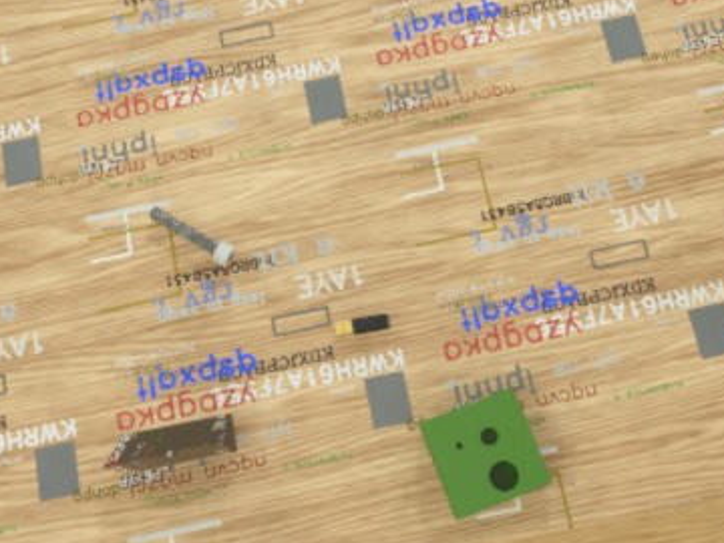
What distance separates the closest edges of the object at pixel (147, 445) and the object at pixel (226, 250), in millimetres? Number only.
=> 101
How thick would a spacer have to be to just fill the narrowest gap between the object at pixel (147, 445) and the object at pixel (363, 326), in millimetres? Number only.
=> 87
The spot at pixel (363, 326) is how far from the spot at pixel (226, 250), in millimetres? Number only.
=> 108
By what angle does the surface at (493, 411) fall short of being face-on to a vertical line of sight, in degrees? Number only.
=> 0
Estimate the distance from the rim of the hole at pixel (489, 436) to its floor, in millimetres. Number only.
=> 14
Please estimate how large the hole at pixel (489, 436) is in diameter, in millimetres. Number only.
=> 11
